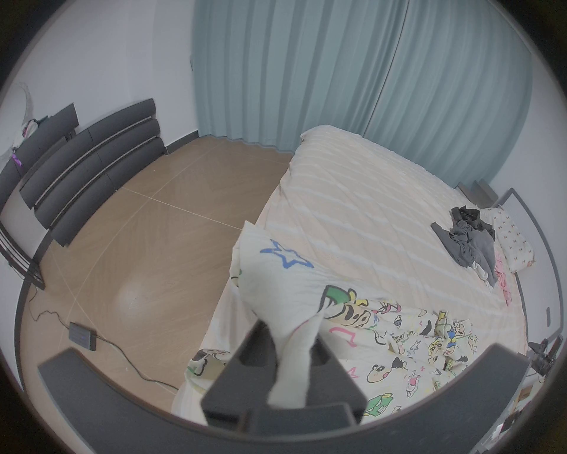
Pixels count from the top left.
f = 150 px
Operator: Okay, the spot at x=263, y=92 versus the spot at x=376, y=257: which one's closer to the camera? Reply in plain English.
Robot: The spot at x=376, y=257 is closer to the camera.
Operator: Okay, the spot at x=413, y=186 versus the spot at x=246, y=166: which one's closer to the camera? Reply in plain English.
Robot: The spot at x=413, y=186 is closer to the camera.
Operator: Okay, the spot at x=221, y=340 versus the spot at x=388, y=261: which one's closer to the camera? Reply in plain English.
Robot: The spot at x=221, y=340 is closer to the camera.
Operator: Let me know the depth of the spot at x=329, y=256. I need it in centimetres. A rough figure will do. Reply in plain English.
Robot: Depth: 27 cm.
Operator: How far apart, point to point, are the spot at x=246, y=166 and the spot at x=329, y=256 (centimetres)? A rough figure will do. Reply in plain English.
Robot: They're about 114 cm apart.
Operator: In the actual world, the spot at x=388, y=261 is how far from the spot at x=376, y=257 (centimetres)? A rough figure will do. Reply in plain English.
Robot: I get 3 cm.
